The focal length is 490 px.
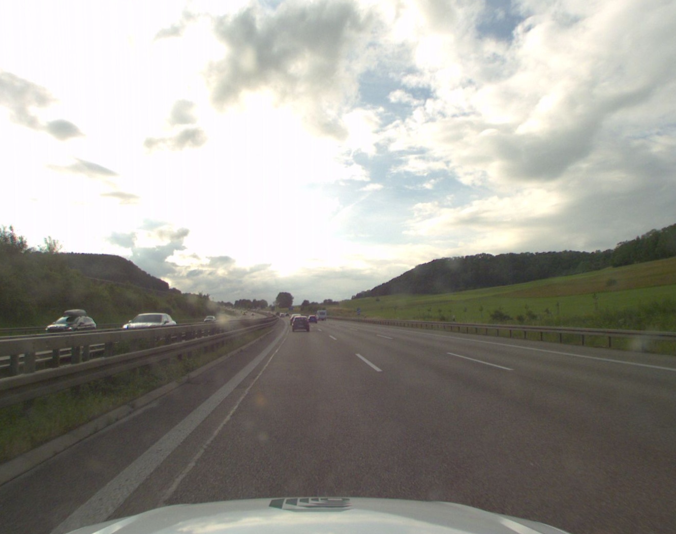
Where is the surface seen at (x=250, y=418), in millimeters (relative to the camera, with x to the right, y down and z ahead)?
(-1301, 2200, 6973)

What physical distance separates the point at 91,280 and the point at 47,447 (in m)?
67.0

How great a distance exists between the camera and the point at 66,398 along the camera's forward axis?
690 centimetres

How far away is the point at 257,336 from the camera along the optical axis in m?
30.6

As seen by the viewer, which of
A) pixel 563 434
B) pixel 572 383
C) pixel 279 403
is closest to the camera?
pixel 563 434

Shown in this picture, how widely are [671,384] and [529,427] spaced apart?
5.60 metres

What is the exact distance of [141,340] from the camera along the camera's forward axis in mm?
11820

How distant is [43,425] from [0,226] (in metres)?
57.0

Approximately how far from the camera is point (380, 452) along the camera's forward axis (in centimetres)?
531

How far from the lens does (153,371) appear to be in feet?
34.0

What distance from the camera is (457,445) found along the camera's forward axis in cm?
556

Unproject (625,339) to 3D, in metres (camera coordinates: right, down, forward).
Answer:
(13.21, 3.41, 23.73)

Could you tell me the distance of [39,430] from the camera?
5.48 meters

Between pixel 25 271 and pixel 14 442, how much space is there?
2125 inches

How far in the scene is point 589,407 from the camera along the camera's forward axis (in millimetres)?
7945

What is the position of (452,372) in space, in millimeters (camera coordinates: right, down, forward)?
(2870, 2708, 12693)

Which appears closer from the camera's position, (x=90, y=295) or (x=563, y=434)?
(x=563, y=434)

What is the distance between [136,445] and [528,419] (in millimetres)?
5225

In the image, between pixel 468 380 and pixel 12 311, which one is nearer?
pixel 468 380

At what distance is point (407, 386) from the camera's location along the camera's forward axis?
10.1 m

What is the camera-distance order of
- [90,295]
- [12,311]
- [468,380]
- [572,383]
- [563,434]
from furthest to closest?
[90,295] → [12,311] → [468,380] → [572,383] → [563,434]

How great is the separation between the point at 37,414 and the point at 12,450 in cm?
155
